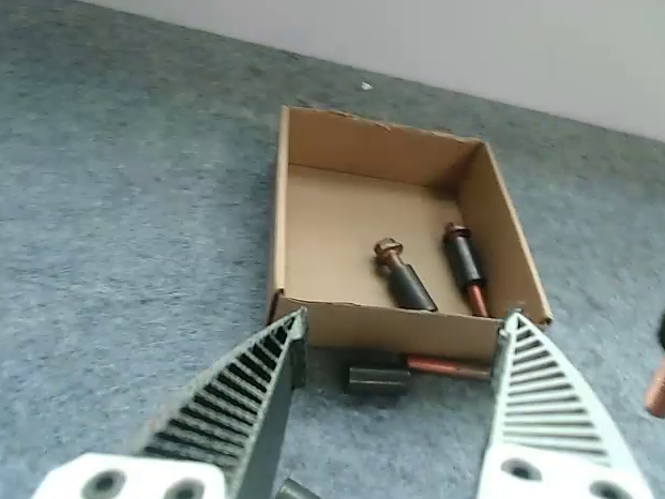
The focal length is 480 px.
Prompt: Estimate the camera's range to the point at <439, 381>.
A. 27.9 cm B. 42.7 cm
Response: A

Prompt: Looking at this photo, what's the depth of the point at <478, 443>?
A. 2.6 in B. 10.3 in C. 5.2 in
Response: B

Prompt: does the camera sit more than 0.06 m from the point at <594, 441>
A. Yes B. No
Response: A

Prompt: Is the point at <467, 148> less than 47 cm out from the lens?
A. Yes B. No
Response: A

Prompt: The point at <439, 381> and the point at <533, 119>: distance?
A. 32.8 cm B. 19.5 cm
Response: A

